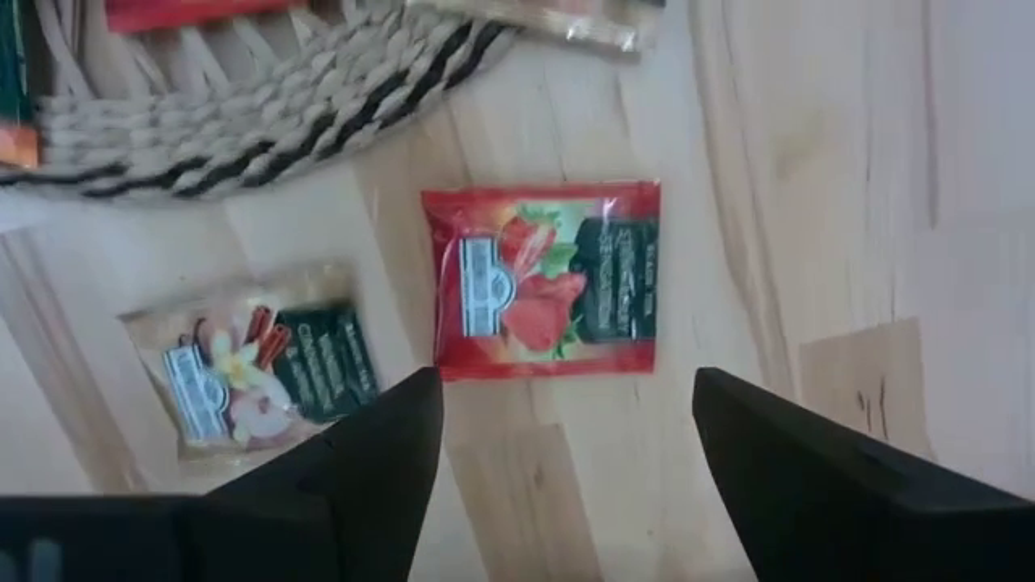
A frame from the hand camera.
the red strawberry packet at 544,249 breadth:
67 mm.
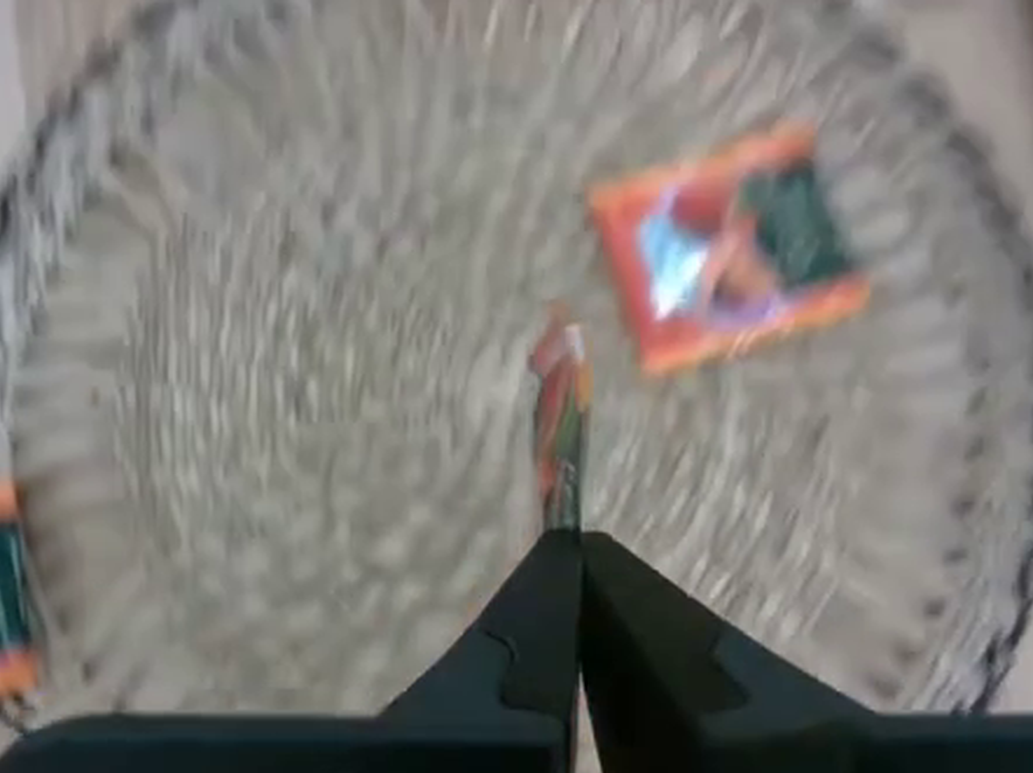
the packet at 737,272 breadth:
77 mm.
